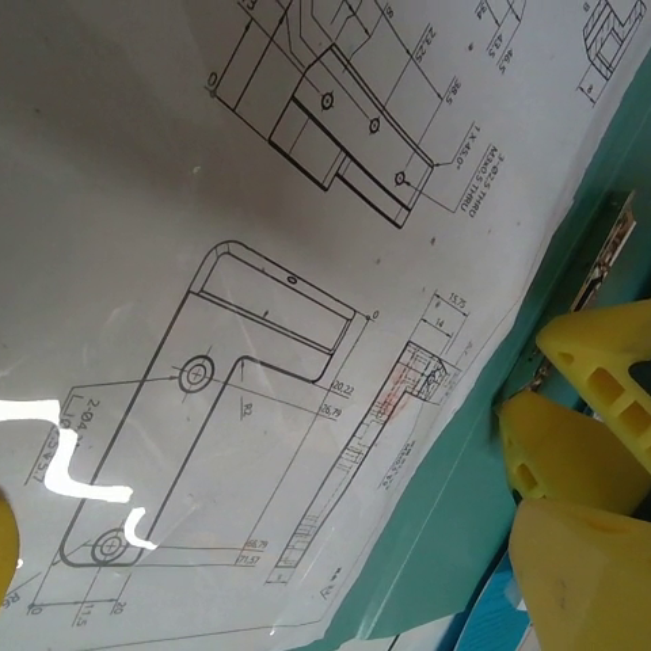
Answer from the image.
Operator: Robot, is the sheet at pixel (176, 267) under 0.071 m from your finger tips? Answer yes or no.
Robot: Yes.
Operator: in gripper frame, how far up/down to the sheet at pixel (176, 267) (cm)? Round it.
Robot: 4 cm up.
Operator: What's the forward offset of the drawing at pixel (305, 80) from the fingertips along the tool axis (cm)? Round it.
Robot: 4 cm.
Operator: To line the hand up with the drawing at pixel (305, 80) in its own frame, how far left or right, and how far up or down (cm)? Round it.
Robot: 1 cm right, then 7 cm up.
